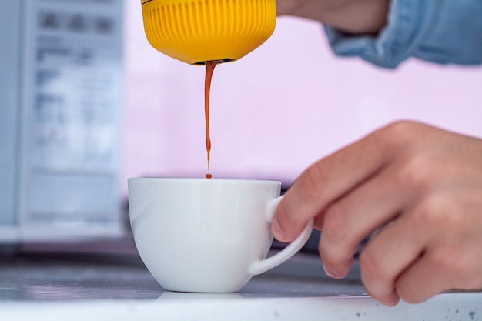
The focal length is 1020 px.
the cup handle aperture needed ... 2.3cm
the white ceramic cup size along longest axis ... 9.6cm
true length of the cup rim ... 8.3cm
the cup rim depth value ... 54.2cm
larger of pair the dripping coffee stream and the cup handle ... the dripping coffee stream
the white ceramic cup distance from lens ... 54.8cm
